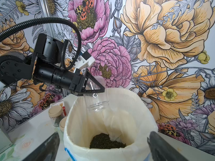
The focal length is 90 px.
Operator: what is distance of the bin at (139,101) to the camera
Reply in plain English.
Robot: The depth of the bin at (139,101) is 12.6 in.
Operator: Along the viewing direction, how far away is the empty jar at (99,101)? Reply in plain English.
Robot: Seen from the camera, the empty jar at (99,101) lies at a depth of 11.9 in.
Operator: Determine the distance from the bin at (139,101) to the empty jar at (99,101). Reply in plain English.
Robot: The 3D distance between the bin at (139,101) and the empty jar at (99,101) comes to 5.6 in.
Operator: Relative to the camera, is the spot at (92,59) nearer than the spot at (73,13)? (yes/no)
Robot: yes
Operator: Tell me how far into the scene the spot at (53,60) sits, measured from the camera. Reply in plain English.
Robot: The picture puts the spot at (53,60) at a depth of 9.5 in.
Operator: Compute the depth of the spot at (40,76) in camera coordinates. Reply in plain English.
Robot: The distance from the camera to the spot at (40,76) is 9.6 in.
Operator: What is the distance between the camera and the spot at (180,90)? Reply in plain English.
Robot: The spot at (180,90) appears at a camera distance of 17.1 in.
